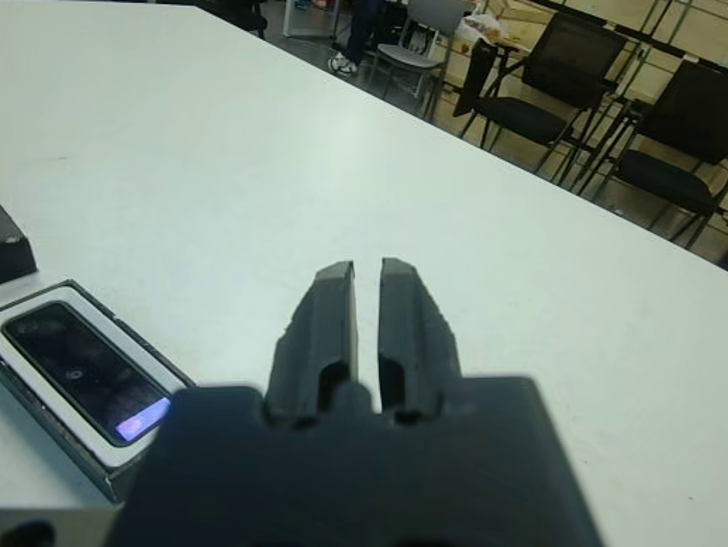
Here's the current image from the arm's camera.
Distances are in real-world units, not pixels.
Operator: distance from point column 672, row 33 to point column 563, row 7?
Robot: 546 mm
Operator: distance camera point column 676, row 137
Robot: 1827 mm
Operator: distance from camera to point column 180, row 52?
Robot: 599 mm
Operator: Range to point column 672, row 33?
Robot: 1890 mm
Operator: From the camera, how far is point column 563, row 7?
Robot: 2184 mm
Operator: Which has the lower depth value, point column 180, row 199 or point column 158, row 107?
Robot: point column 180, row 199
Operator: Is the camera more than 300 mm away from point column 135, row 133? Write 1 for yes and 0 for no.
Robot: 1
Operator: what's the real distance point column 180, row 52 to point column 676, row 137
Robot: 2055 mm
